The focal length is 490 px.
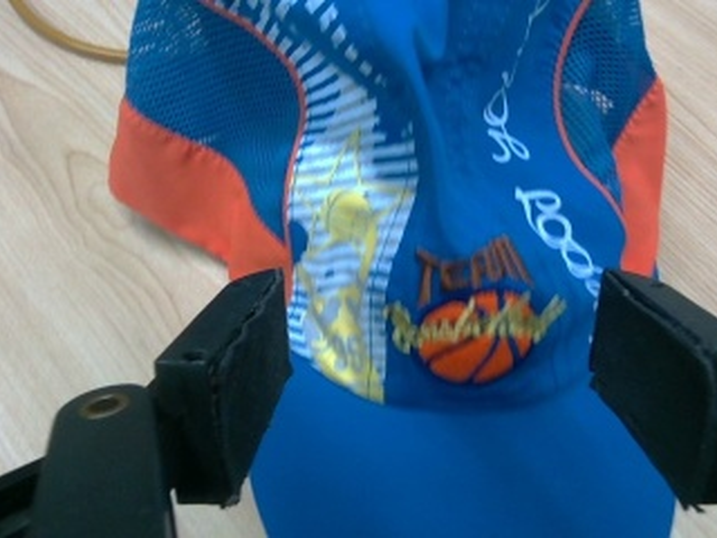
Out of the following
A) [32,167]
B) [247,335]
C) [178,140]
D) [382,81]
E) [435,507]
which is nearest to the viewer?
[247,335]

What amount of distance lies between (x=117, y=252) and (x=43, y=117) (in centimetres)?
7.4

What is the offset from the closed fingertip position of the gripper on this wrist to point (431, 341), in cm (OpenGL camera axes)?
(0.0, -1.0, -1.1)

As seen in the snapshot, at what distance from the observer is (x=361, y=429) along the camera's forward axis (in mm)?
139

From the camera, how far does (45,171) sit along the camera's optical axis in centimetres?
20.9

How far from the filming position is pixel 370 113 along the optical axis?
115 millimetres

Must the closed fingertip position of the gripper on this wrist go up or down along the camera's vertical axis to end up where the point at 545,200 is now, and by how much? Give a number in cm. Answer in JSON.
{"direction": "up", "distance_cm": 2.7}

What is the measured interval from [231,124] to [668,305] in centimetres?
13.1

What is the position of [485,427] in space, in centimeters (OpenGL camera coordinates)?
(3.6, -4.5, -13.4)

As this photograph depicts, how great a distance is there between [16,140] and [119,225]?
63mm

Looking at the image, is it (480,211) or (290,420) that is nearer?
(480,211)

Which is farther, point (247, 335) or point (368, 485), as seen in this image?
point (368, 485)

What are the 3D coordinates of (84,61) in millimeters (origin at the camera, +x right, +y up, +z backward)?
(-122, 93, -227)

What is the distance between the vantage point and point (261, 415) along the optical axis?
0.085 m

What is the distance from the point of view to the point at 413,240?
117 mm

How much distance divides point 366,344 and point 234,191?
71 mm

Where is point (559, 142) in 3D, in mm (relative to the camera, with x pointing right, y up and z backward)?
(57, 36, -134)

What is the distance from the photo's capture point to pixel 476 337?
4.73 inches

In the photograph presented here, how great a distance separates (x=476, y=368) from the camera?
4.92 inches

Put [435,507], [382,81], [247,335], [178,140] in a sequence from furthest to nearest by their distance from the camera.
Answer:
[178,140] > [435,507] > [382,81] > [247,335]

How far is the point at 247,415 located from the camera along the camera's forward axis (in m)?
0.079

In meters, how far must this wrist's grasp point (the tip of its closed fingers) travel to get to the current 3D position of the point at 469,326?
0.013

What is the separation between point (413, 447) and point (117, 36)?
0.222m

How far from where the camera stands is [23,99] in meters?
0.221

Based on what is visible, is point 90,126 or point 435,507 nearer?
point 435,507

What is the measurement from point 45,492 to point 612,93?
0.172 meters

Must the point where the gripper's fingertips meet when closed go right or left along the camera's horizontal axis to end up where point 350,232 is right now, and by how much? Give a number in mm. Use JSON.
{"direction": "left", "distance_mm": 20}
